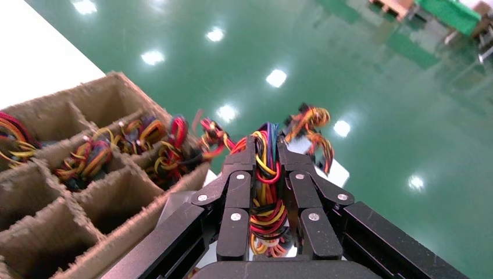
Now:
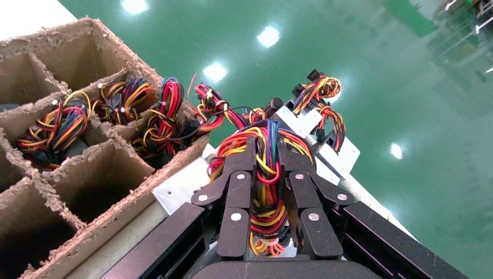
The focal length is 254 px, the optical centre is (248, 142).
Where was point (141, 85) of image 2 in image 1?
[153, 121]
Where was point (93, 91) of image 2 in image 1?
[115, 128]
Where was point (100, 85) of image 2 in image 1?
[120, 123]
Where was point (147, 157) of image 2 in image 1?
[158, 183]
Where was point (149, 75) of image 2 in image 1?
[160, 114]
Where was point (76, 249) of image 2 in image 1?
[97, 255]
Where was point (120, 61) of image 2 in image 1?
[137, 104]
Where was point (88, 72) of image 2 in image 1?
[112, 114]
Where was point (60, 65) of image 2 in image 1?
[91, 110]
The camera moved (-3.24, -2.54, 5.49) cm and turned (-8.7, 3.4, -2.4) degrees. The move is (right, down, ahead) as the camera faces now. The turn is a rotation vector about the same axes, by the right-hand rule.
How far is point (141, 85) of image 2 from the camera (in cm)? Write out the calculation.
Same point in image 1: (153, 121)
Lens distortion: small
Corrected for the turn = (153, 121) rotated by (8.7, -3.4, 2.4) degrees = (134, 76)
Parallax in y = 76 - 85 = -9 px, too small to triangulate
Estimated depth ≈ 32.9 cm
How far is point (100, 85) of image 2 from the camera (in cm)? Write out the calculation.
Same point in image 1: (120, 123)
Lens distortion: small
Corrected for the turn = (120, 123) rotated by (8.7, -3.4, 2.4) degrees = (99, 76)
Parallax in y = 76 - 85 = -9 px, too small to triangulate
Estimated depth ≈ 33.8 cm
